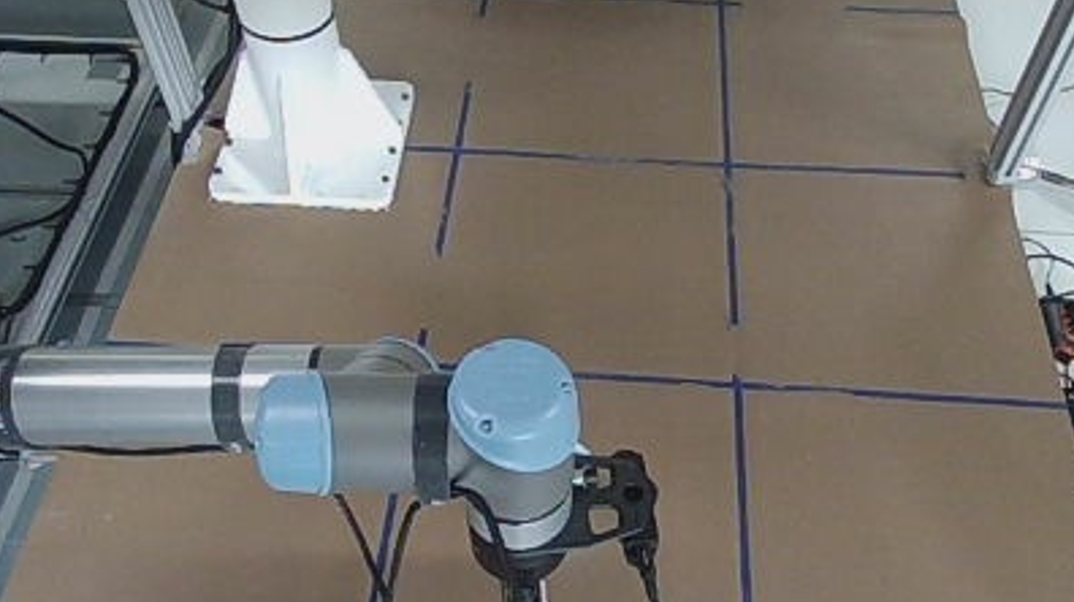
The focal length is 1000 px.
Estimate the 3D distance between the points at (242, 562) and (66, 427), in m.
0.410
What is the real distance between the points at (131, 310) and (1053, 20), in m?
1.219
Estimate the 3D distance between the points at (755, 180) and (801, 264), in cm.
17.1
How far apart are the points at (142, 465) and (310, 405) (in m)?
0.667
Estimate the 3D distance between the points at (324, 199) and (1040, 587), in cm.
103.3
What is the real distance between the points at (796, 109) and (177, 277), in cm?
94.4
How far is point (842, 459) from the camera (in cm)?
118.2
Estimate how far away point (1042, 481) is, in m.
1.158
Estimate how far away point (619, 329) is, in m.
1.290
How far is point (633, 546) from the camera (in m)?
0.711
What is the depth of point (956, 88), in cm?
157.7
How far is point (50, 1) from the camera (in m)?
3.173
